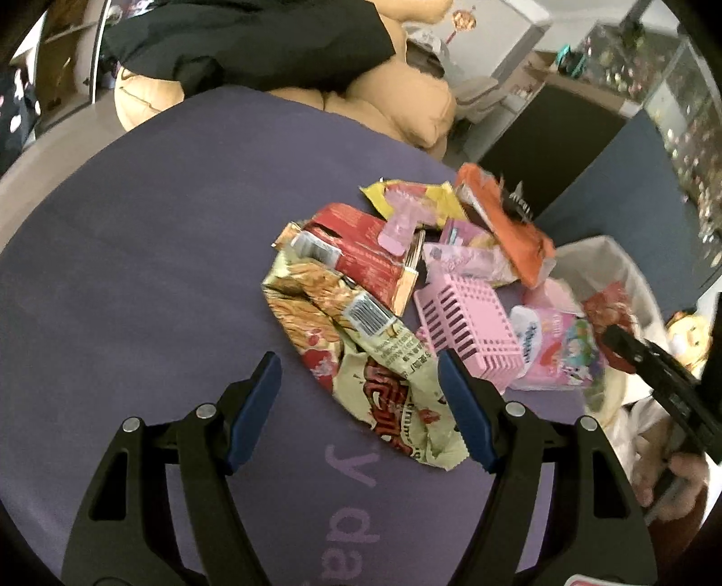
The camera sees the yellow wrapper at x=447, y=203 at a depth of 26.9 cm.
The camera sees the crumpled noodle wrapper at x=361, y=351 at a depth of 13.3 cm.
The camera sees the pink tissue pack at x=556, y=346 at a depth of 16.7 cm.
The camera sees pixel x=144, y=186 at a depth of 15.0 cm.
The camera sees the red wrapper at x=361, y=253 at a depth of 16.2 cm.
